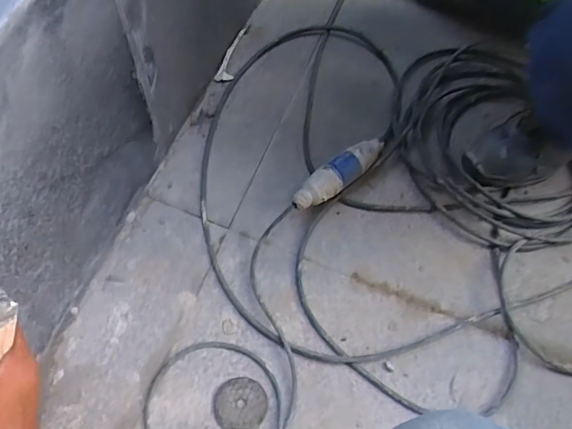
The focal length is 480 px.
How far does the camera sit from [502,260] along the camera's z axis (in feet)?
2.39

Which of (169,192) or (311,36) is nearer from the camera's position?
(169,192)

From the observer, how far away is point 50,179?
0.51 m

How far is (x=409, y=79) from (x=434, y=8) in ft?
0.56

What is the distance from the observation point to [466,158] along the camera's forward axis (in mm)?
768

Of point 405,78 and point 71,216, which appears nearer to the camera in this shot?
point 71,216

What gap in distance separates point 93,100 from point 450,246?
552 millimetres

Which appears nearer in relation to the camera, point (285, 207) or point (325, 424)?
point (325, 424)

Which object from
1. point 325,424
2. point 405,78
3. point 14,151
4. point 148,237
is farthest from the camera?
point 405,78

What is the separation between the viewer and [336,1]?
0.92m

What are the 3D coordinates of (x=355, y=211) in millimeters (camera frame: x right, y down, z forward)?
(109, -5, 759)

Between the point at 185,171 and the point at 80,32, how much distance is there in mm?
334

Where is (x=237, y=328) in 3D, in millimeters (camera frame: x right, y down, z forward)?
(-69, 163, 687)

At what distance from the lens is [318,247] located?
2.422ft

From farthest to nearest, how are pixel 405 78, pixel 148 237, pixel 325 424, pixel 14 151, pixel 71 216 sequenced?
pixel 405 78
pixel 148 237
pixel 325 424
pixel 71 216
pixel 14 151

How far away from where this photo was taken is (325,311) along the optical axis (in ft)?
2.30

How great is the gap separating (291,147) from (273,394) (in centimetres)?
38.3

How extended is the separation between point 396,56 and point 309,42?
164 millimetres

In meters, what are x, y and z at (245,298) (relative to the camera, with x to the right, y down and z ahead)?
(-0.059, 0.123, 0.703)

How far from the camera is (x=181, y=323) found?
0.69 m

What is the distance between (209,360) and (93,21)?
44.4cm

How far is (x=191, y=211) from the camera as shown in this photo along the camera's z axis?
74.7 centimetres

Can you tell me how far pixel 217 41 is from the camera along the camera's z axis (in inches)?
32.14
